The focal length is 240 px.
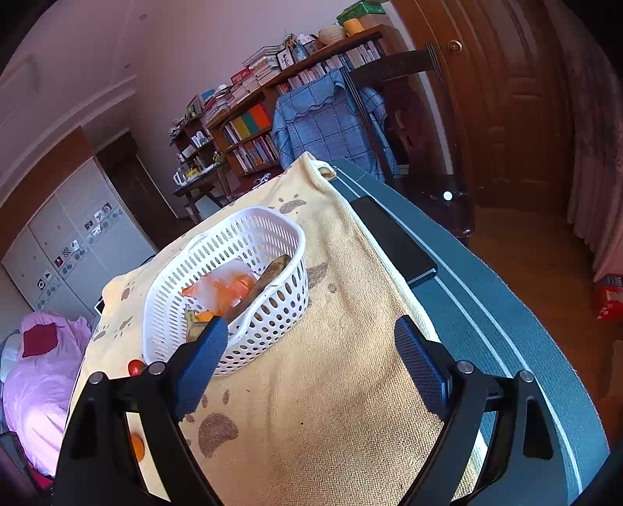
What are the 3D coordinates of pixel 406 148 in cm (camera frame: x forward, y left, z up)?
(87.8, -41.1, 45.0)

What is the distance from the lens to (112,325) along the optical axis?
388 millimetres

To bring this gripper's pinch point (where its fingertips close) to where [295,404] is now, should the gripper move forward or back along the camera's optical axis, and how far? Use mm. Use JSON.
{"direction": "forward", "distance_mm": 19}

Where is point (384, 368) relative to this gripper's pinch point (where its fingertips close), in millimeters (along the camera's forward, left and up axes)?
(14, -50, -40)

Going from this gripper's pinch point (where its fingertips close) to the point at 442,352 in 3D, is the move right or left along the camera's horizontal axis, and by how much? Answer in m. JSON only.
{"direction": "right", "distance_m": 0.050}

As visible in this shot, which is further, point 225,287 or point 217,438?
point 225,287

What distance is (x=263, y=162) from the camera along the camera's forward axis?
69.88 inches

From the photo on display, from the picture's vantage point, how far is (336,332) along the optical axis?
0.18m

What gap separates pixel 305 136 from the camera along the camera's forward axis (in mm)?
1120

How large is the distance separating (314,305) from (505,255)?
1132 millimetres

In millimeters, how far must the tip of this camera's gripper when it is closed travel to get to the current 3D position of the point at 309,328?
73

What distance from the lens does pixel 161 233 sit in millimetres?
4053

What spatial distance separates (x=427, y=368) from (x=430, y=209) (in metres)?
0.75

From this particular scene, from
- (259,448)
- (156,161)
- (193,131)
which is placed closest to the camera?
(259,448)

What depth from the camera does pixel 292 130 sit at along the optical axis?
44.45 inches

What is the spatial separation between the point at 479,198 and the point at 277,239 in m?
1.39

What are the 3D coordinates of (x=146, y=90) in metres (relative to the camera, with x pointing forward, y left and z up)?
(2.254, 2.362, 2.398)

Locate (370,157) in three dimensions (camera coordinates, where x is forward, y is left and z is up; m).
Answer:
(0.992, -0.277, 0.441)

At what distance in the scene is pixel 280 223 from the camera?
0.700 feet

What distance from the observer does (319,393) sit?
0.483 feet

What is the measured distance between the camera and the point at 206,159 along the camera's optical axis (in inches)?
90.21

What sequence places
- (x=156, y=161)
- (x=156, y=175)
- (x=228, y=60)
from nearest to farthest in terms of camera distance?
(x=228, y=60)
(x=156, y=161)
(x=156, y=175)

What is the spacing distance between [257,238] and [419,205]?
2.181 feet

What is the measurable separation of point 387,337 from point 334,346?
0.04 meters

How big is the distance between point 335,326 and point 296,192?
281mm

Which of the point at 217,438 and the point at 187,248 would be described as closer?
the point at 217,438

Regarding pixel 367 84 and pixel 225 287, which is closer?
pixel 225 287
